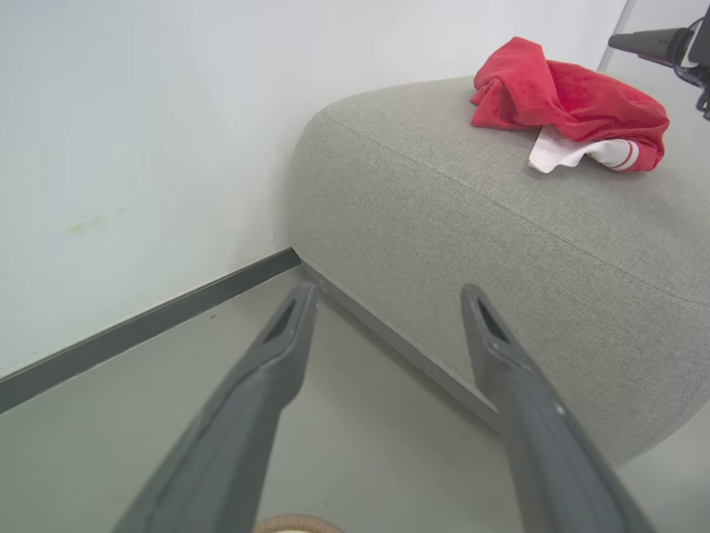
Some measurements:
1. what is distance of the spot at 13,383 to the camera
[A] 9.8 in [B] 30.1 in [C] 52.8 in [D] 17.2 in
[D] 17.2 in
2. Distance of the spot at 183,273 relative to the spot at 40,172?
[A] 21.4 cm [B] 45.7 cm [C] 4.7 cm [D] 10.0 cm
[A] 21.4 cm
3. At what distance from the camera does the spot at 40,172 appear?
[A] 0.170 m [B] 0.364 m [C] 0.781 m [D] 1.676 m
[B] 0.364 m
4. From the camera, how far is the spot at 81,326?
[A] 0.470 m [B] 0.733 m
[A] 0.470 m
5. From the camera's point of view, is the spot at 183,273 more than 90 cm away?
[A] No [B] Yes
[A] No
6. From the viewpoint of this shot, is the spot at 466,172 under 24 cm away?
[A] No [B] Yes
[A] No
